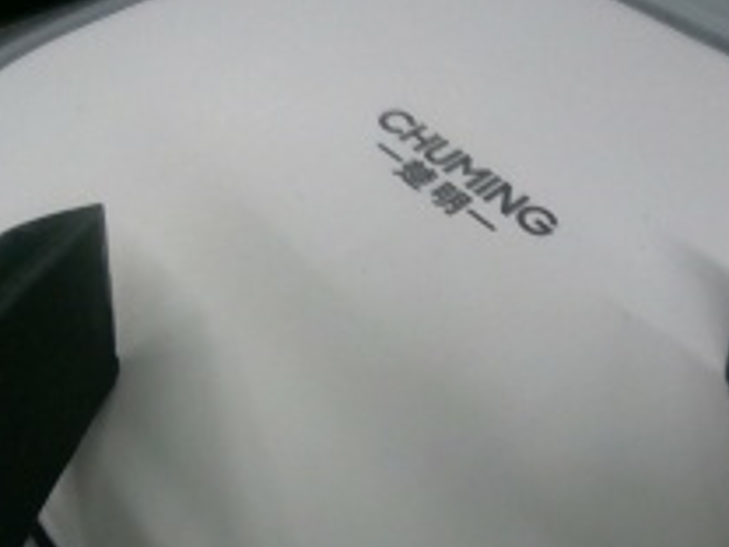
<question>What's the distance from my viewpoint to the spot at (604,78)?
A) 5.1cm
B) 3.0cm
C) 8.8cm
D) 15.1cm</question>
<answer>D)</answer>
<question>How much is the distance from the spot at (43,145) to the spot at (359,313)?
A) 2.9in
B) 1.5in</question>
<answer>A)</answer>
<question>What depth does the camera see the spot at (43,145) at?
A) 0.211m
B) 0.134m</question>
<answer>B)</answer>
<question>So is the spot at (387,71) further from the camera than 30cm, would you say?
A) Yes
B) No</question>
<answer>B)</answer>
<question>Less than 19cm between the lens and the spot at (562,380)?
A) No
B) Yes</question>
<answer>B)</answer>
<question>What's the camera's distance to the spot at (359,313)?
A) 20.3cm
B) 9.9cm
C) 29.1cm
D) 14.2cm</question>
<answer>B)</answer>
